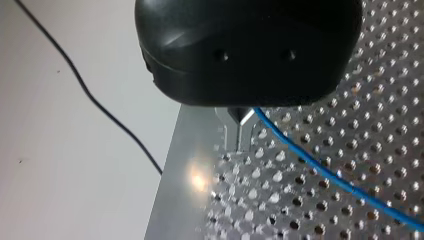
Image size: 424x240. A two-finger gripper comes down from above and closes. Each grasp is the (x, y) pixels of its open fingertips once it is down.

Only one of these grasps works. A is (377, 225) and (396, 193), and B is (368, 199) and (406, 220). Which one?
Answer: A

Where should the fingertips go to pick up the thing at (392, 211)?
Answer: [[377, 223], [393, 194]]

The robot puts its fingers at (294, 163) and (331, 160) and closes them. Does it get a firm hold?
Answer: No

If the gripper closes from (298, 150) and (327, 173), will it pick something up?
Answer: No

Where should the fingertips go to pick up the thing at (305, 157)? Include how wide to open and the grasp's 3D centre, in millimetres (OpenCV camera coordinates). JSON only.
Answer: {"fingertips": [[304, 176], [325, 150]], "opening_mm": 31, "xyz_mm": [90, 31, 276]}

